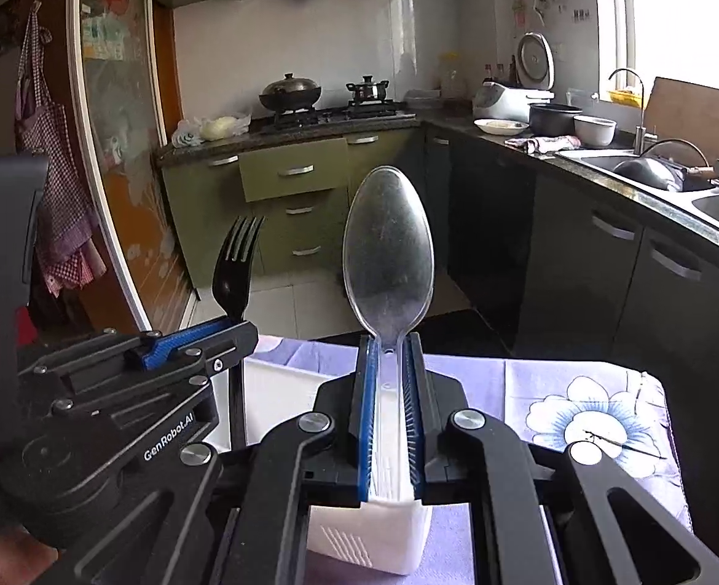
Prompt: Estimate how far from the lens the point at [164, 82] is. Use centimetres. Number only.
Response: 159.0

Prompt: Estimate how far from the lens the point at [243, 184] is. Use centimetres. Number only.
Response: 163.8

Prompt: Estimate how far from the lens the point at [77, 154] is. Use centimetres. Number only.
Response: 92.3

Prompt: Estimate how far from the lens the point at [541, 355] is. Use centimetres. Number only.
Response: 108.8

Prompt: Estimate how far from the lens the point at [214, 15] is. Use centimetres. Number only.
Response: 160.7

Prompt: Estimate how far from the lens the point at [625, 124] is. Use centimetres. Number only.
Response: 104.2

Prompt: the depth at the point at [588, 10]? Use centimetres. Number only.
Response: 99.3

